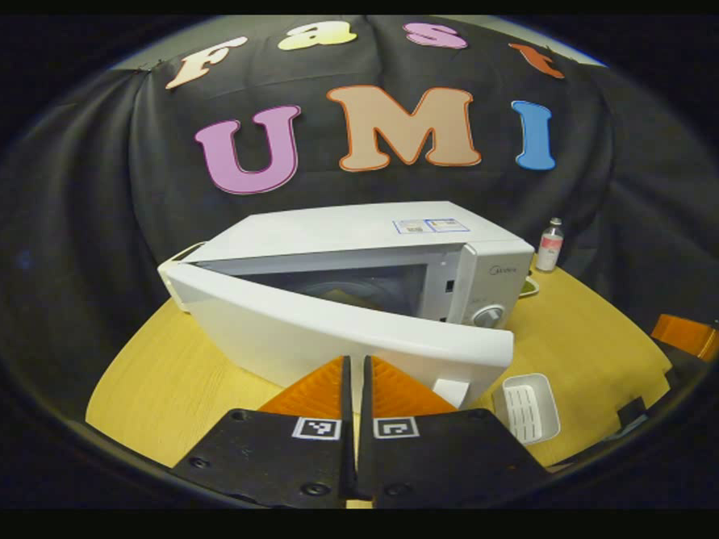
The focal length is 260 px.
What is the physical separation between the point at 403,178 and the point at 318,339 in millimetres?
541

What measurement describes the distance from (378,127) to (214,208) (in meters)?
0.505

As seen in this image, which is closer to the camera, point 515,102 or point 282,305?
point 282,305

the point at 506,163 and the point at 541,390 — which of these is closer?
the point at 541,390

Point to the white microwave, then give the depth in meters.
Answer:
[358, 245], 0.258 meters

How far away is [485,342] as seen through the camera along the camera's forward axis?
135 mm

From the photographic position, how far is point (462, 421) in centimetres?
7.2

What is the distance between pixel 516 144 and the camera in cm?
49.0

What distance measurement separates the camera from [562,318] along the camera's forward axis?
0.402 metres

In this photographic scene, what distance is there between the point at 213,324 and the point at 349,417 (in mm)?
237

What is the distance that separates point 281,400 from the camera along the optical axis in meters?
0.095

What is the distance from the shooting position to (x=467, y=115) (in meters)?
0.481

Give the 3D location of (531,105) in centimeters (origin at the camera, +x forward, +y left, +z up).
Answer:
(42.1, -45.0, 48.4)

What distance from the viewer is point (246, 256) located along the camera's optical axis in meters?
0.254

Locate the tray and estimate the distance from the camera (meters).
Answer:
[525, 395], 0.278 meters

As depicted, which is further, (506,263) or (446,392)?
(506,263)

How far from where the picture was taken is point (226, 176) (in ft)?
1.917

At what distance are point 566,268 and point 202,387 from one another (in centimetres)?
105.6

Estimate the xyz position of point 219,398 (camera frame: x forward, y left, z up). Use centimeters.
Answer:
(31.5, 21.9, -23.1)
